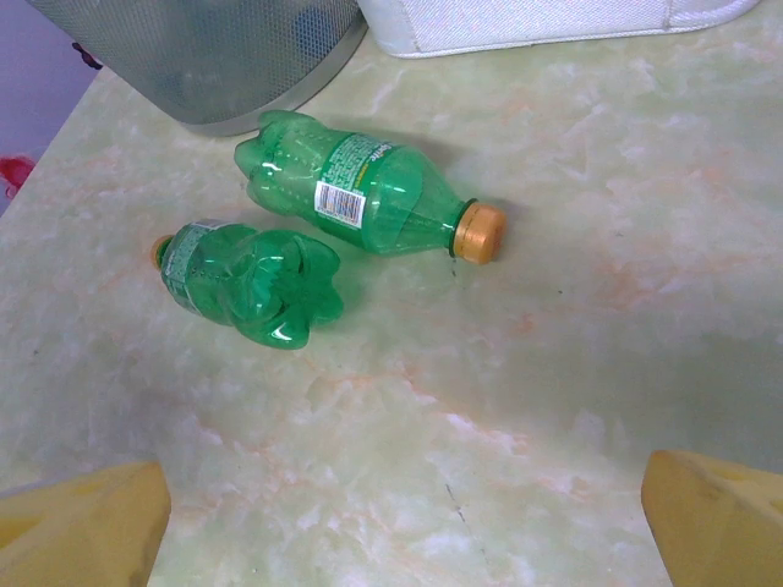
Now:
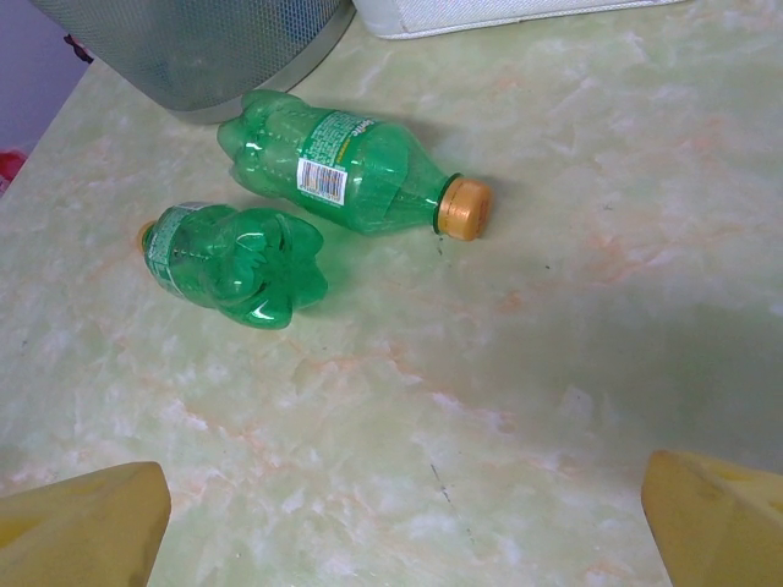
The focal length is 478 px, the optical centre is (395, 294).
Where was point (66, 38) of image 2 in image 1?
[74, 44]
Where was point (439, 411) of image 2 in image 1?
[454, 432]
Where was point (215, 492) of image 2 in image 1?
[231, 507]
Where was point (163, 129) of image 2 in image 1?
[173, 140]
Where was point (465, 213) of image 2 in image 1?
[481, 238]
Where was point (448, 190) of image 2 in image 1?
[464, 215]
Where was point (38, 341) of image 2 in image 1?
[49, 351]
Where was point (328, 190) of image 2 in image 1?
[346, 213]
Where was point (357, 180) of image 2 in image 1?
[375, 204]
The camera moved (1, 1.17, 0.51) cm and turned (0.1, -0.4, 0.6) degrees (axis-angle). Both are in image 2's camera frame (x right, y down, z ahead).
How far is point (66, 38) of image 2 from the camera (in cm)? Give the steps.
Same point in image 1: (74, 44)
Lens distortion: small
Corrected for the turn = (74, 44) rotated by (-0.1, 0.4, -0.6) degrees = (77, 50)
Parallax in y = 50 - 38 = 12 px
Pixels from centre = 50 - 294 = -244 px
Depth = (focal length · move down - pixels from centre · move ahead) / parallax = (478 · 1.17 - (-244) · 0.51) / 12 = (559.26 - (-124.44)) / 12 = 683.7 / 12 = 57.0 cm
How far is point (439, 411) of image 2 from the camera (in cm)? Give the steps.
Same point in image 1: (454, 432)
Lens distortion: small
Corrected for the turn = (454, 432) rotated by (-0.1, 0.4, -0.6) degrees = (459, 432)
Parallax in y = 432 - 411 = 21 px
Pixels from centre = 432 - 294 = 138 px
Depth = (focal length · move down - pixels from centre · move ahead) / parallax = (478 · 1.17 - 138 · 0.51) / 21 = (559.26 - 70.38) / 21 = 488.88 / 21 = 23.3 cm
